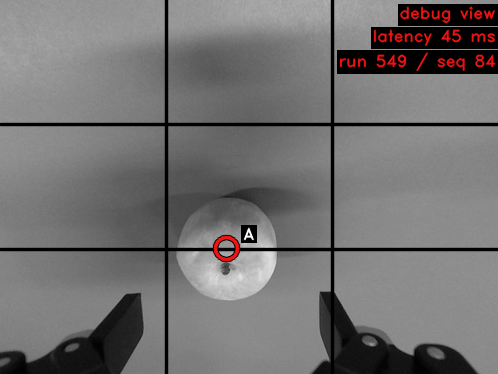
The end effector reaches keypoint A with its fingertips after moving 1cm left, 1cm up and 6cm forward.
